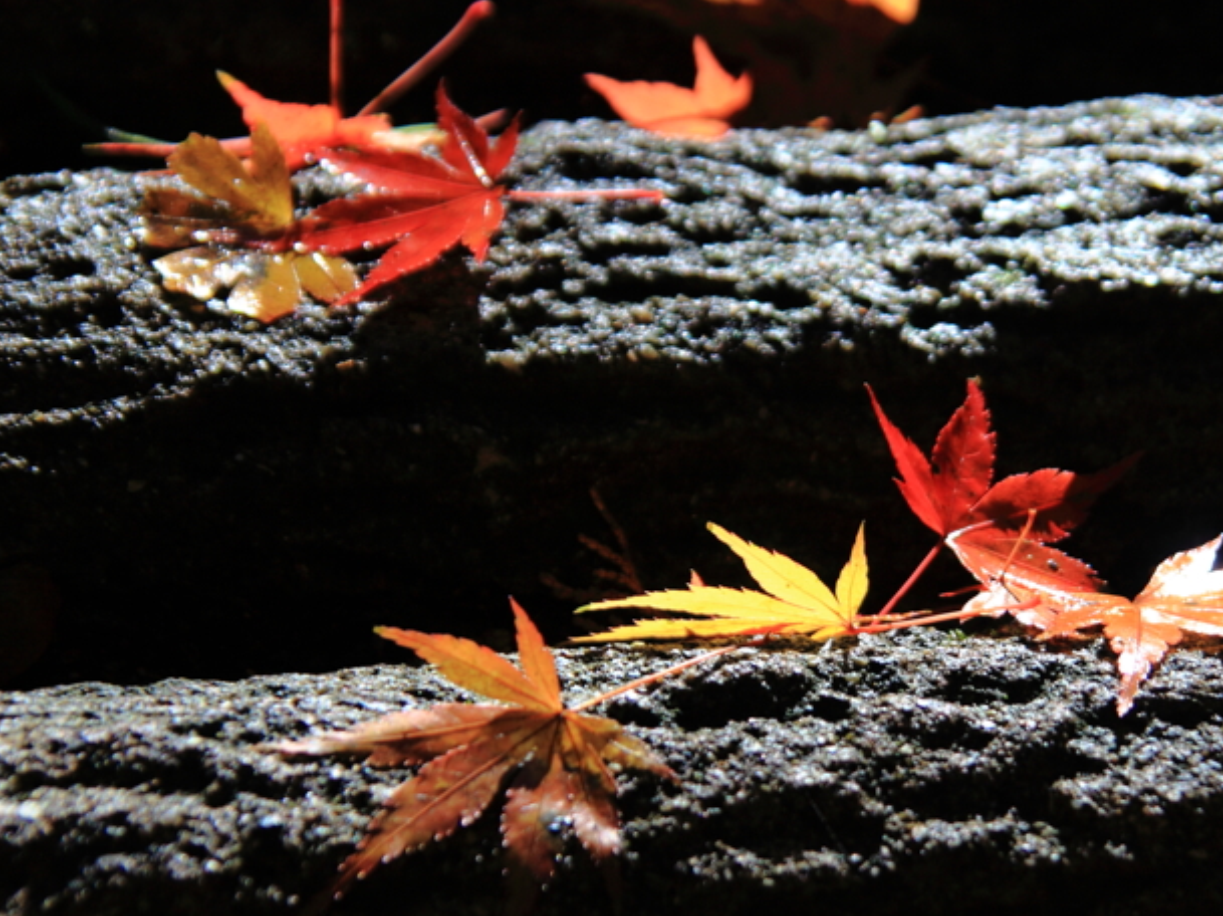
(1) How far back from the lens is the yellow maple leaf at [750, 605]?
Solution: It's 20.5 cm away.
